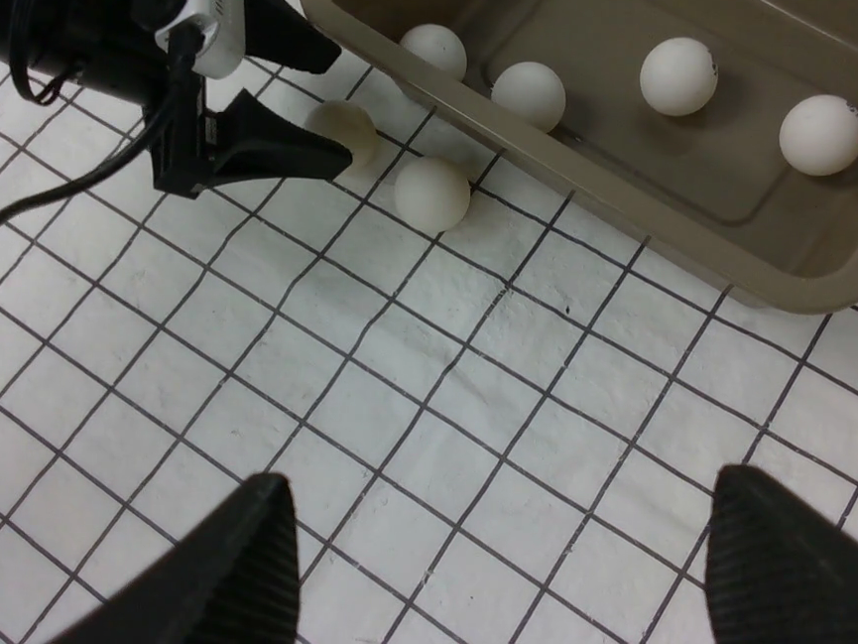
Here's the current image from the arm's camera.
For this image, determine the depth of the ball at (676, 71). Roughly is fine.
0.47 m from the camera.
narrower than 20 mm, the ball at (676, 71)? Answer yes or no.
No.
